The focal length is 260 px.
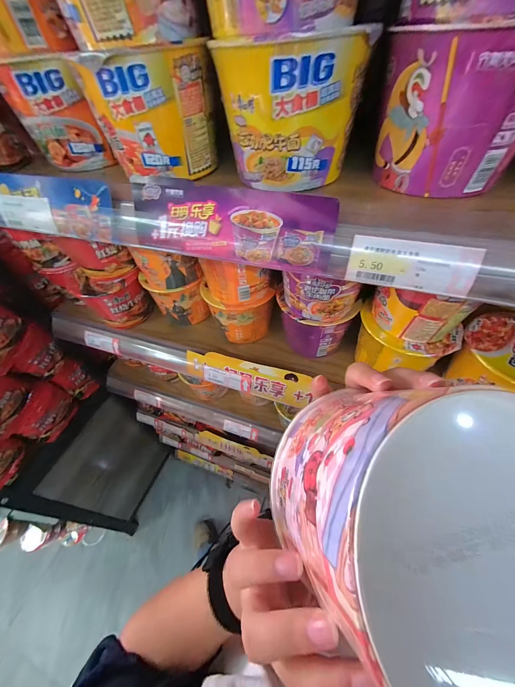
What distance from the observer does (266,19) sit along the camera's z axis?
7.26 inches

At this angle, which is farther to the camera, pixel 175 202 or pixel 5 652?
pixel 5 652

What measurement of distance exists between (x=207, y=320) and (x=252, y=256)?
318mm

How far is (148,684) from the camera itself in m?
0.219

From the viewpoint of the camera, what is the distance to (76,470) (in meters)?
0.833

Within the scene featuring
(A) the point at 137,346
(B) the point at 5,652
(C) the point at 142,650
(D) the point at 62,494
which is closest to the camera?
(C) the point at 142,650

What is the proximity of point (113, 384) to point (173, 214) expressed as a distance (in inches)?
26.70

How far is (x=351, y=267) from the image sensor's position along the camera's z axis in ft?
0.751

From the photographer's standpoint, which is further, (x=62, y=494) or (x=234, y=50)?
(x=62, y=494)

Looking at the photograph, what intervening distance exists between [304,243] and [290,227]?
0.019 meters

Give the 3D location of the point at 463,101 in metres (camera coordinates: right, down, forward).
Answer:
(0.167, -0.196, 0.211)

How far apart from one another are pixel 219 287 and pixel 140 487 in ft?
3.906

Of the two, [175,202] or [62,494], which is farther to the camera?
[62,494]

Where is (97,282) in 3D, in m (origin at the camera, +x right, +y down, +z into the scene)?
(-0.302, -0.115, 0.491)

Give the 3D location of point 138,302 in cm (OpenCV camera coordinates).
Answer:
(-23.9, -8.3, 52.3)

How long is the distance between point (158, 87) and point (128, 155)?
0.246 feet

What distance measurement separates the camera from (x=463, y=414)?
0.096 metres

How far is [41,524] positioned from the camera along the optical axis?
832 millimetres

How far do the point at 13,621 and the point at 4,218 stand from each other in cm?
159.5

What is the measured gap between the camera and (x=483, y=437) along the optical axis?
96mm

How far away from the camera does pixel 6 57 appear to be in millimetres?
278

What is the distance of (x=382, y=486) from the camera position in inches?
3.31

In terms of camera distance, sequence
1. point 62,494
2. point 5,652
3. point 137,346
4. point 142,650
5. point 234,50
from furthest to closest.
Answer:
1. point 5,652
2. point 62,494
3. point 137,346
4. point 142,650
5. point 234,50
